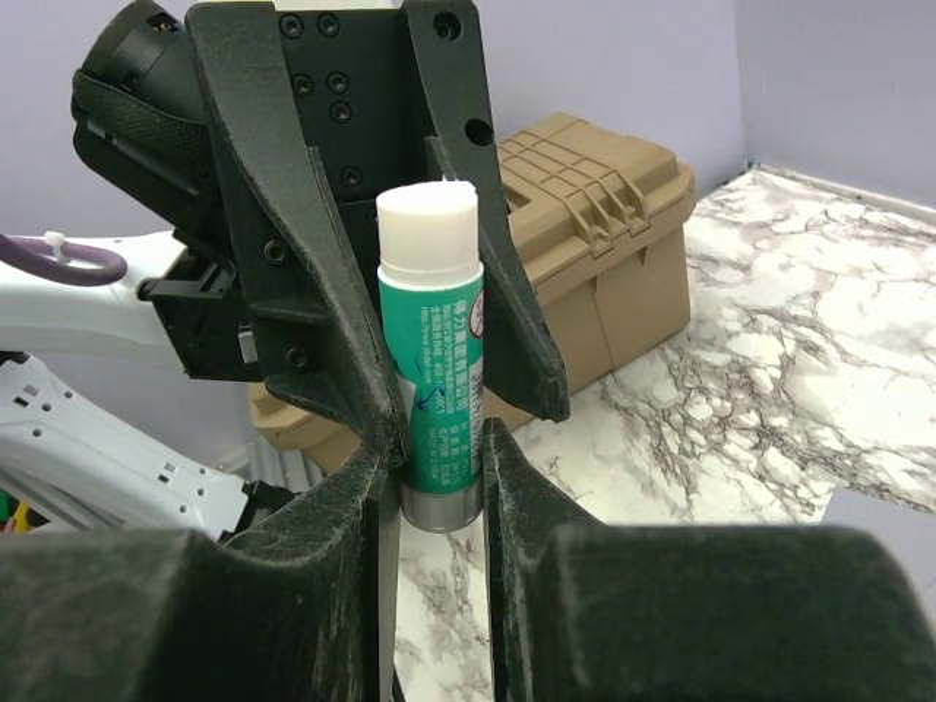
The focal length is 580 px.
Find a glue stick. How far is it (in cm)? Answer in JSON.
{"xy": [430, 274], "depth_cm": 9.8}
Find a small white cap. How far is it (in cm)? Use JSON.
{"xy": [427, 220], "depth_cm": 9.4}
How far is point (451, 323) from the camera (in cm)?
10.2
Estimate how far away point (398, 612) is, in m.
0.52
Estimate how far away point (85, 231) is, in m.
0.58
